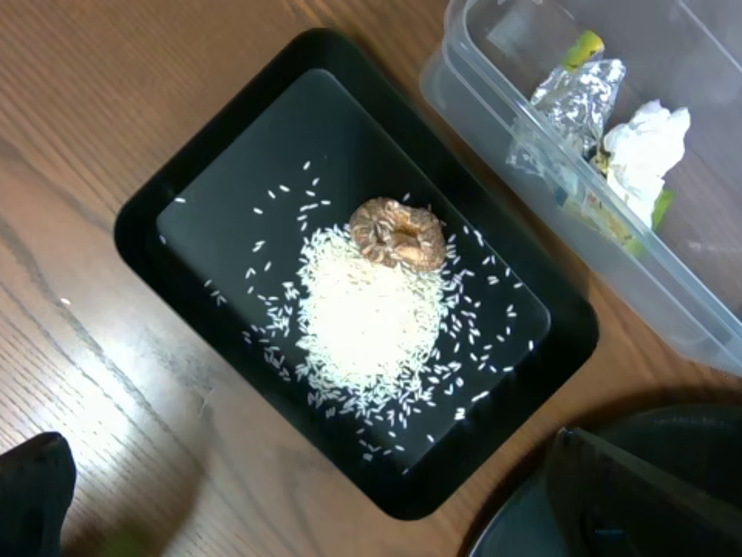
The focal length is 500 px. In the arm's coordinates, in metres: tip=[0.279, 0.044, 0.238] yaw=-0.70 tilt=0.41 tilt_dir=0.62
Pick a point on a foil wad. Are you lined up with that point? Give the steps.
Foil wad: pixel (574, 99)
Where the gripper would land: (271, 308)
Offset right in the image ≈ 0.192 m
Offset up in the image ≈ 0.137 m
Image right, in the arm's axes = (cos(yaw), sin(yaw)) = (cos(-0.70), sin(-0.70)) = (0.765, -0.644)
Image up, in the arm's axes = (-sin(yaw), cos(yaw)) = (0.644, 0.765)
Move = offset right × image right + offset up × image up = 0.192 × (0.765, -0.644) + 0.137 × (0.644, 0.765) = (0.235, -0.019) m
Target = tip + move = (0.279, 0.044) + (0.235, -0.019) = (0.514, 0.025) m
Distance to move = √(0.235² + (-0.019)²) = 0.236 m
Lined up (within 0.02 m)? 0.236 ≥ 0.02, so no
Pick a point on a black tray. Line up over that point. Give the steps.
Black tray: pixel (319, 113)
Where the gripper would land: (271, 308)
Offset right in the image ≈ 0.031 m
Offset up in the image ≈ 0.129 m
Image right, in the arm's axes = (cos(yaw), sin(yaw)) = (cos(-0.70), sin(-0.70)) = (0.765, -0.644)
Image up, in the arm's axes = (-sin(yaw), cos(yaw)) = (0.644, 0.765)
Move = offset right × image right + offset up × image up = 0.031 × (0.765, -0.644) + 0.129 × (0.644, 0.765) = (0.107, 0.079) m
Target = tip + move = (0.279, 0.044) + (0.107, 0.079) = (0.386, 0.123) m
Distance to move = √(0.107² + 0.079²) = 0.133 m
Lined up already (within 0.02 m)? 0.133 ≥ 0.02, so no
